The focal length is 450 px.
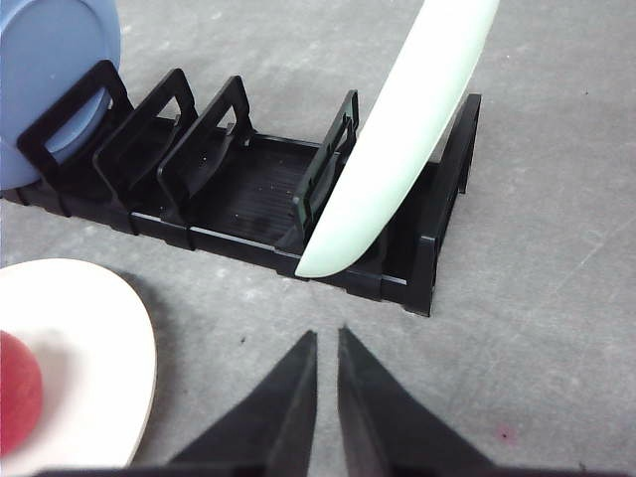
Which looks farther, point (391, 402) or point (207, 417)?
point (207, 417)

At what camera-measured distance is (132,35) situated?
1.746 ft

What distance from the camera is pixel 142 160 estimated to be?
35.7 cm

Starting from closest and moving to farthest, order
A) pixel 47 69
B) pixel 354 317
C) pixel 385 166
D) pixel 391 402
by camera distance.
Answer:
1. pixel 391 402
2. pixel 385 166
3. pixel 354 317
4. pixel 47 69

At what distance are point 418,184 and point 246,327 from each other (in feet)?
0.486

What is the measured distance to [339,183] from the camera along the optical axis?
0.542ft

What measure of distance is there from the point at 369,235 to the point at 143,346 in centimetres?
17.0

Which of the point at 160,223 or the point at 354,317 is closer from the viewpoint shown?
the point at 354,317

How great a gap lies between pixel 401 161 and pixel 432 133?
0.053ft

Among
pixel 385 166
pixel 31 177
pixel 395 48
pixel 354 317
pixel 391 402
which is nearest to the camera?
pixel 391 402

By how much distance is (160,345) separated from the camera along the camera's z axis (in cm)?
28.9

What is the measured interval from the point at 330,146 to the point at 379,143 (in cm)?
12.7

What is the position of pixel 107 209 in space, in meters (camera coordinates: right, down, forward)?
(-0.164, -0.021, 0.337)

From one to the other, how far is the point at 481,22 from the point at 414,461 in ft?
0.492

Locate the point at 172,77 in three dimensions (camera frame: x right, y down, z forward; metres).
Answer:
(-0.115, -0.120, 0.338)

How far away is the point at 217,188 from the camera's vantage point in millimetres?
352

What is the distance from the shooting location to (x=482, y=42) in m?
0.168

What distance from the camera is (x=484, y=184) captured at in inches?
13.04

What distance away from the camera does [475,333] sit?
265 millimetres

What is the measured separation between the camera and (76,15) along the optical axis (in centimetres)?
31.5

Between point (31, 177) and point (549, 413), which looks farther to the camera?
point (31, 177)

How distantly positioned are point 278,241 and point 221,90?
115 millimetres

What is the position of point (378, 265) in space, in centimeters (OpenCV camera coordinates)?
(3.1, 1.7, 26.6)
